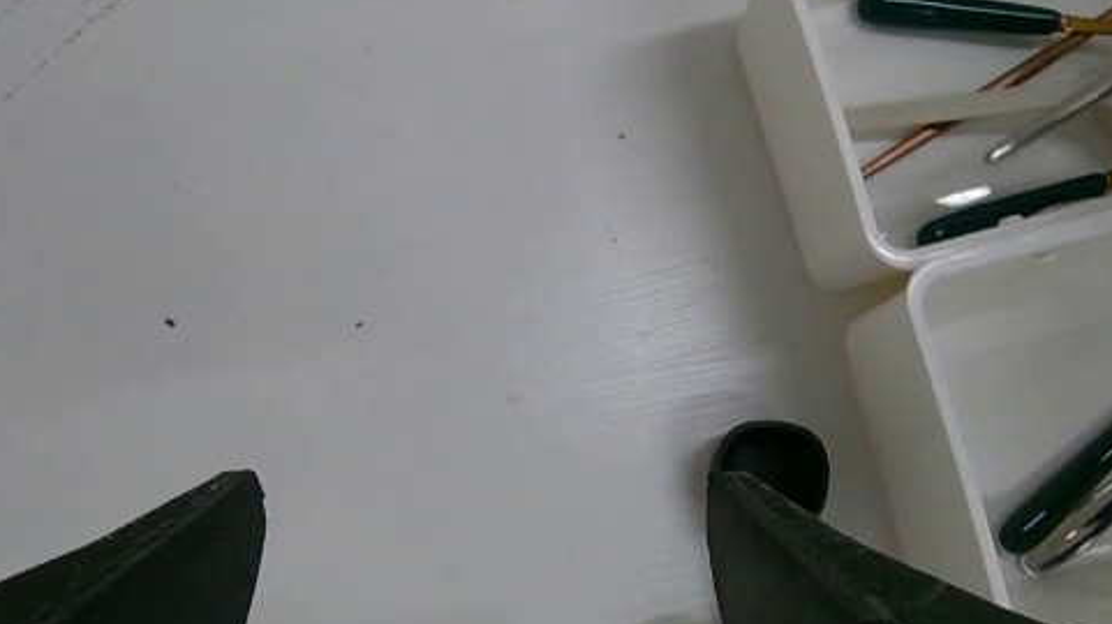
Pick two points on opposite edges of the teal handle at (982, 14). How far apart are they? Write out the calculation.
Actual span ≈ 8.6 cm
Edge pixels: (858, 3), (1063, 22)
Span in the image = √((1063 − 858)² + (22 − 3)²) = 206 px
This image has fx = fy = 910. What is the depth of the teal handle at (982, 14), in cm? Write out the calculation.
Distance = focal length × actual span ÷ span in the image = 910 × 8.6 ÷ 206 = 38.0 cm
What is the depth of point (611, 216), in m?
0.388
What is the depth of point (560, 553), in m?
0.374
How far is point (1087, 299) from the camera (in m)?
0.379
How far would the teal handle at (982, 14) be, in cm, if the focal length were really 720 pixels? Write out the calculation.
Distance = focal length × actual span ÷ span in the image = 720 × 8.6 ÷ 206 = 30.1 cm
